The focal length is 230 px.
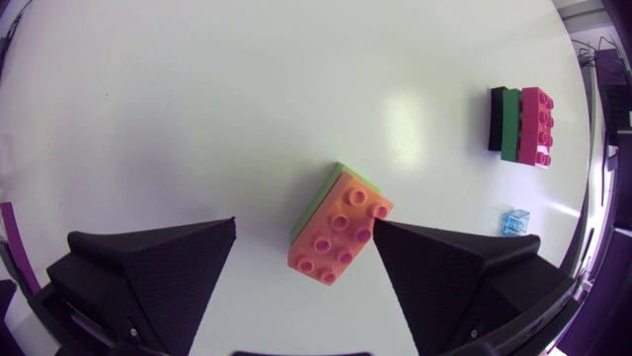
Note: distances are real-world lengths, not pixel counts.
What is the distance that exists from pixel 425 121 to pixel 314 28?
10.9 centimetres

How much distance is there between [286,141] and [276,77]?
0.045m

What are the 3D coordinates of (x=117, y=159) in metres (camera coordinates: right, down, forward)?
(-0.164, -0.006, 0.142)

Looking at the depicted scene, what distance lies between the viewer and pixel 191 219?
0.153m

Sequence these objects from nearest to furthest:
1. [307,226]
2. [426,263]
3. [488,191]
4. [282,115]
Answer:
[426,263]
[307,226]
[282,115]
[488,191]

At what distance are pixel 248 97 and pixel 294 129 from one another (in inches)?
1.54

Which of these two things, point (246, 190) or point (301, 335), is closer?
point (246, 190)

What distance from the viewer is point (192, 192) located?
0.494ft

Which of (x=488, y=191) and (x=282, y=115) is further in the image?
(x=488, y=191)

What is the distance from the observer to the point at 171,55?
13.6 centimetres

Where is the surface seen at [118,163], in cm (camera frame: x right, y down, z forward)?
(-16.1, -0.2, 14.2)

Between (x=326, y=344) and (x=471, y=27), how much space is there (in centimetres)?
35.7

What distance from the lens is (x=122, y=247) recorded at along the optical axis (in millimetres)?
42

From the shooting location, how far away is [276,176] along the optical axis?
0.504 feet

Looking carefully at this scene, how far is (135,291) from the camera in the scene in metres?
0.039

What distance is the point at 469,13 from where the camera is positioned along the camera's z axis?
0.481 feet

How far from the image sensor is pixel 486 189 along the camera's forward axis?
0.557 feet

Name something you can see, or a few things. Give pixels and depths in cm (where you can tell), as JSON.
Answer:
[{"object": "orange brick", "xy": [338, 235], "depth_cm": 11.8}, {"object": "green brick", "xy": [318, 199]}]
